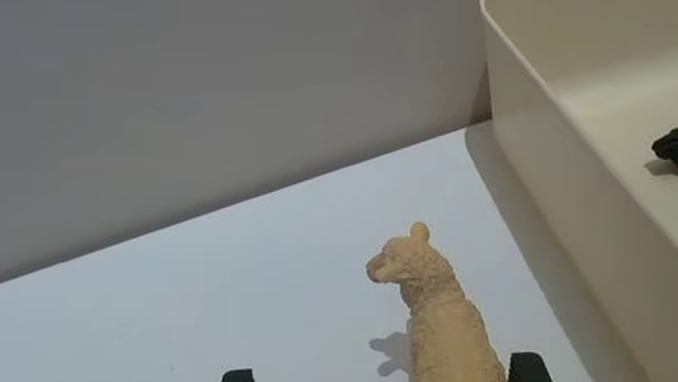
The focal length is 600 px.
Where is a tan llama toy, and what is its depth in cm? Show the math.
Pixel: (450, 381)
Edge pixels: (409, 381), (496, 358)
Size in pixels = sqrt((496 - 409)**2 + (381 - 358)**2) = 90 px
True size ~ 2.7 cm
Distance from the camera = focal length * true size / size in pixels = 600 * 2.7 / 90 = 18.0 cm
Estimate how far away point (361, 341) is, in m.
0.25
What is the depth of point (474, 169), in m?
0.32
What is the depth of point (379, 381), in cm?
23.5
